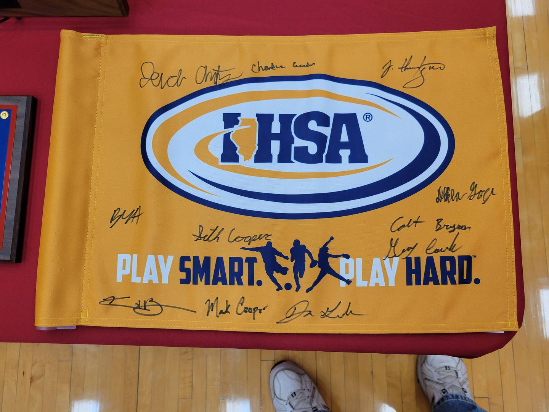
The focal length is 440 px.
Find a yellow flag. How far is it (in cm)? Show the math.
Position in the image: (279, 185)
Edges: (48, 185), (506, 185)
Size in pixels = 506 - 48 = 458 px
True size ≈ 50.5 cm
Distance from the camera = focal length · true size / size in pixels = 440 · 50.5 / 458 = 48.5 cm
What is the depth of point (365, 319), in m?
0.47
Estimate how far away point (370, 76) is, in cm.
50.3
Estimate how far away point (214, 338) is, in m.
0.48
